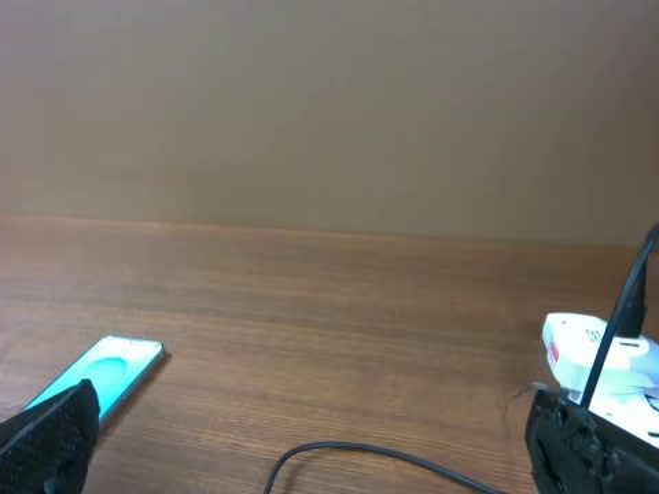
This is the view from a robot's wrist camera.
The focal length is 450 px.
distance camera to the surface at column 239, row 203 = 0.661 metres.
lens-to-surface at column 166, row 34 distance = 0.571 metres.
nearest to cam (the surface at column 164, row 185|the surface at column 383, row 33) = The surface at column 383, row 33.
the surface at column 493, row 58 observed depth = 0.526 metres.
